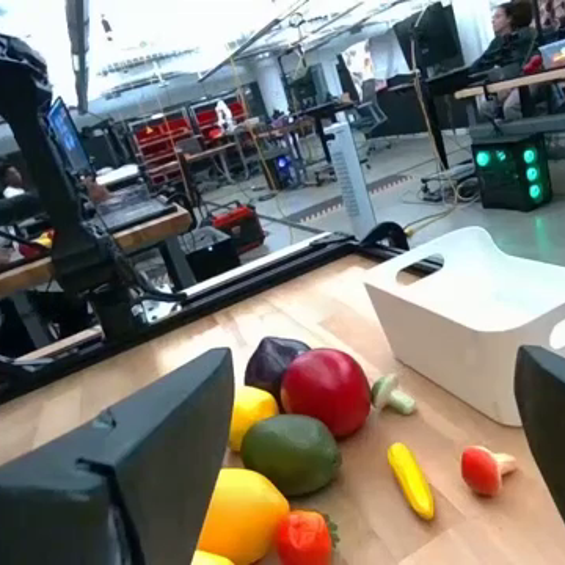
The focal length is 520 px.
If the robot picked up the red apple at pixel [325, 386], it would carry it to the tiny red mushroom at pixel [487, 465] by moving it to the right in the frame.
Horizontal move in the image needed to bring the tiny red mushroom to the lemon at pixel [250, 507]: left.
